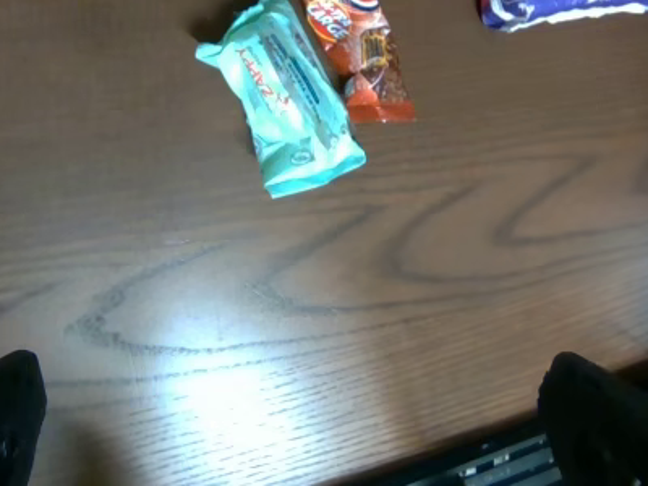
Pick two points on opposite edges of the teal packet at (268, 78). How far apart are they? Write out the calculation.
True span ~ 11.2 cm
Opposite edges: (236, 18), (325, 184)
Apparent span = sqrt((325 - 236)**2 + (184 - 18)**2) = 188 px
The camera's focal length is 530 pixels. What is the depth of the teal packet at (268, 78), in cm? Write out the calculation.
Depth = focal length * true span / apparent span = 530 * 11.2 / 188 = 31.6 cm
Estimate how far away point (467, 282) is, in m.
0.41
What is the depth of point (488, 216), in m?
0.40
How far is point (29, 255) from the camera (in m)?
0.32
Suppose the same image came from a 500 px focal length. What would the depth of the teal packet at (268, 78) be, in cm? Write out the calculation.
Depth = focal length * true span / apparent span = 500 * 11.2 / 188 = 29.8 cm
